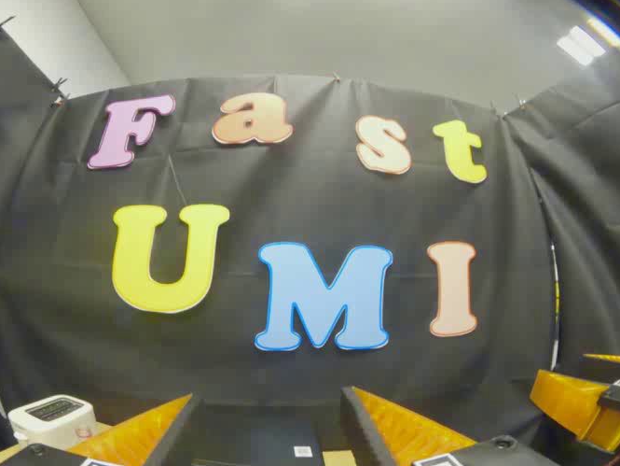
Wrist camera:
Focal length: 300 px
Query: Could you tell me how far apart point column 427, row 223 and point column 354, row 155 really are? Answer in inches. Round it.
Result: About 13 inches.
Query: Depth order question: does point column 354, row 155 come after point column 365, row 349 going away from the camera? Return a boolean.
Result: True
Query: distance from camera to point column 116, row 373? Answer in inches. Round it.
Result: About 24 inches.
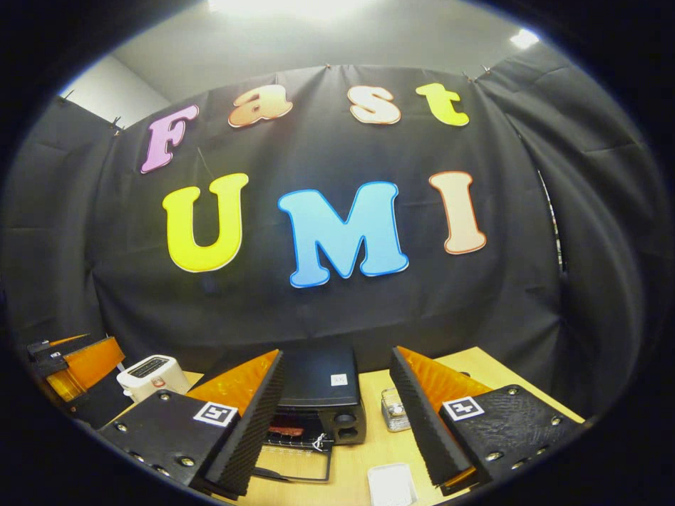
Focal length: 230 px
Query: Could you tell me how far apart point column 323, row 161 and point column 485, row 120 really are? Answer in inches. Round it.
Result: About 26 inches.
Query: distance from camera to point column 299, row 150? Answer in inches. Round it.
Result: About 24 inches.
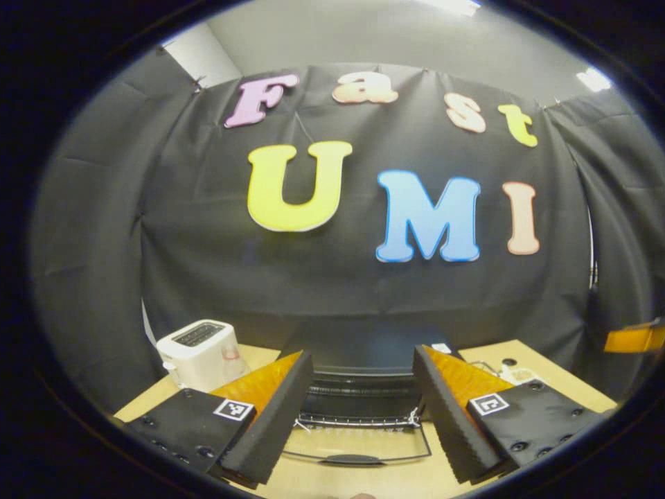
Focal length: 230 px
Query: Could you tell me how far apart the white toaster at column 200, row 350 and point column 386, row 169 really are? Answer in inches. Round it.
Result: About 29 inches.
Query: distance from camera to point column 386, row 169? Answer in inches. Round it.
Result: About 25 inches.
